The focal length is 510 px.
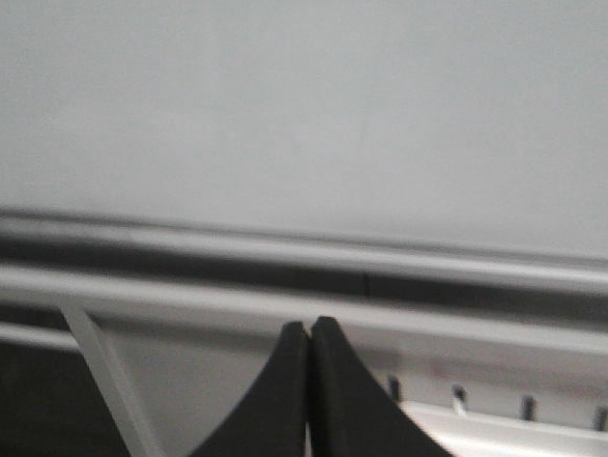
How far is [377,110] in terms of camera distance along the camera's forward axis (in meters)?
0.24

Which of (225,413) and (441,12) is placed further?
(225,413)

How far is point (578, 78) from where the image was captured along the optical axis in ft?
0.70

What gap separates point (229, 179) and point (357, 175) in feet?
0.24

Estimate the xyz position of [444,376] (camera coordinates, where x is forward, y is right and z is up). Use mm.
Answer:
(343, 95, -100)

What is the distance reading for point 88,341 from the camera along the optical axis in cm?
39.6

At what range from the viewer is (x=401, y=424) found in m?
0.07

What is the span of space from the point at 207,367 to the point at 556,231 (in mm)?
264

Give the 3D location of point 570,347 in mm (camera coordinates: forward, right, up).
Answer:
(288, 151, -67)

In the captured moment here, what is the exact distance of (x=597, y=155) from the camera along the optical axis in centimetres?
23.0

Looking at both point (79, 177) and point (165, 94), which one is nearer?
point (165, 94)

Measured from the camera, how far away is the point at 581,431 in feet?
1.09

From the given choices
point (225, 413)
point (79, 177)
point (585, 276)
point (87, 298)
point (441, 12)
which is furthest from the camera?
point (225, 413)

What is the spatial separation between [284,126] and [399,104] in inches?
2.35

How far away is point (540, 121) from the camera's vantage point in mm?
228

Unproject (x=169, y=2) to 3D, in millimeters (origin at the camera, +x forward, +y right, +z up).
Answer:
(240, -63, 106)

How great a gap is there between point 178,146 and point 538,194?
19.0cm

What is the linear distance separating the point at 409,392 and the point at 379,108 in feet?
0.69

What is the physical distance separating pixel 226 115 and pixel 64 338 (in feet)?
0.83

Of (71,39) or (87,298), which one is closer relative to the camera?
(71,39)

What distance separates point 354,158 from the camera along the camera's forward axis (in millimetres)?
261

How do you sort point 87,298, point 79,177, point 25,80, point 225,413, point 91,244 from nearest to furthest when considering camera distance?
point 25,80
point 79,177
point 91,244
point 87,298
point 225,413

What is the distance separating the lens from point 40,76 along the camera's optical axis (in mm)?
279
